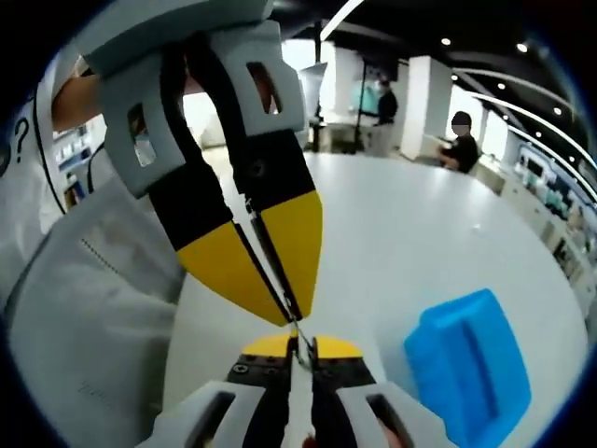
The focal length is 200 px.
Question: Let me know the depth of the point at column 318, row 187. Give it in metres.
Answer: 0.427

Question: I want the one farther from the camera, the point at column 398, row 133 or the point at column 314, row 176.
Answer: point at column 398, row 133

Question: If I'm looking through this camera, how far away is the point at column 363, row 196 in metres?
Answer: 0.404

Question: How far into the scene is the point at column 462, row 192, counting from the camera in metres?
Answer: 0.507

